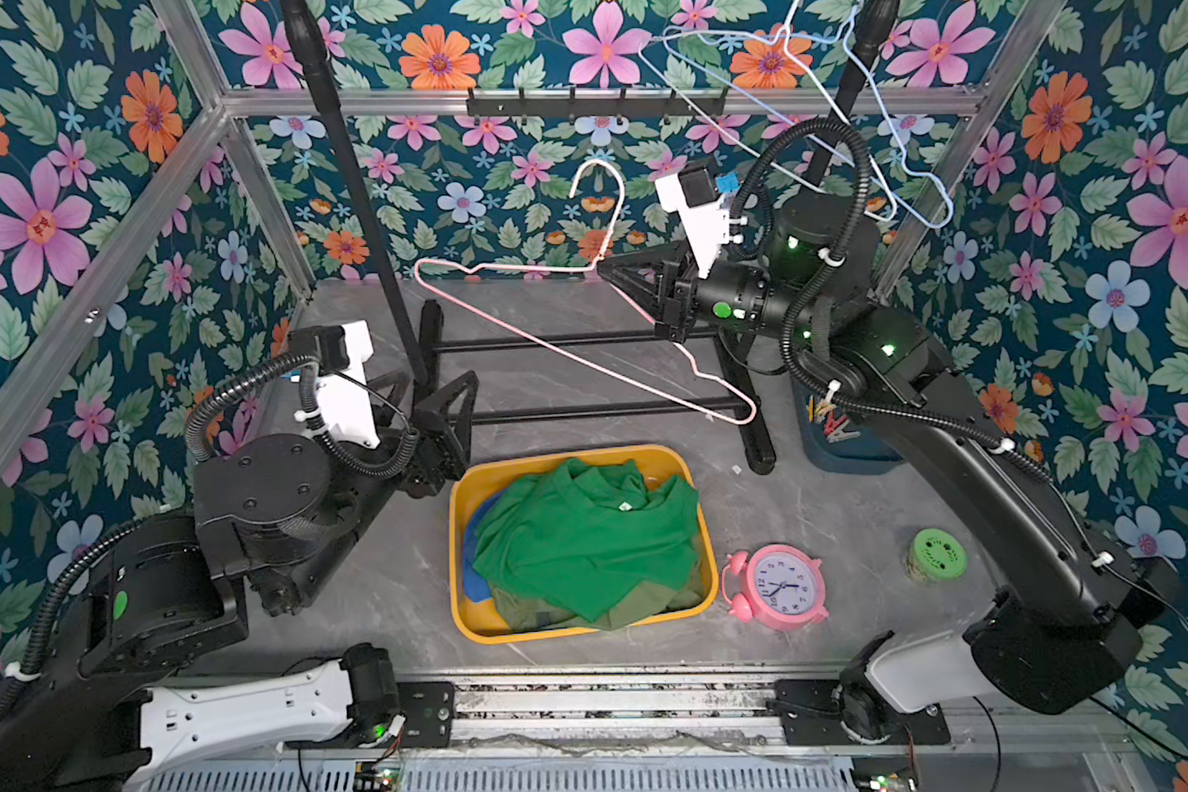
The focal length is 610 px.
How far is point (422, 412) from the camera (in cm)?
44.1
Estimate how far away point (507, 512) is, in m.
0.824
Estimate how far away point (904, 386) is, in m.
0.436
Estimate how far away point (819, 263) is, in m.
0.428
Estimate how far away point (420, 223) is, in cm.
115.5
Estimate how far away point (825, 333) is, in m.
0.465
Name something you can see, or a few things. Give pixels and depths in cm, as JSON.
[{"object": "pink alarm clock", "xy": [762, 586], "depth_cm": 83.2}]
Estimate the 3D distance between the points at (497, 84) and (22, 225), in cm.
62.2
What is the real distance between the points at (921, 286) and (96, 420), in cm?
132.9
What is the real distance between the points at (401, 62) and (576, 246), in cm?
46.0
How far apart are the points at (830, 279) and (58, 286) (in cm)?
80.1
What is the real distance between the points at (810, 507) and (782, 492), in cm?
4.4
